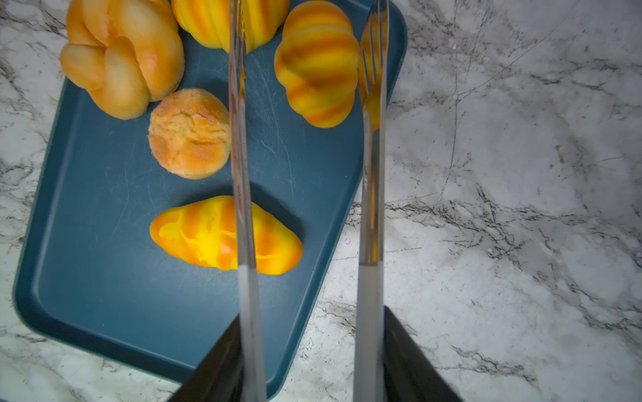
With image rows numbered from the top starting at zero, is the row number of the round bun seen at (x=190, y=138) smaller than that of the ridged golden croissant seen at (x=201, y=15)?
no
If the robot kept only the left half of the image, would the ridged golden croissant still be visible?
yes
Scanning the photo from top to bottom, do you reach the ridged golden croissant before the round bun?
yes
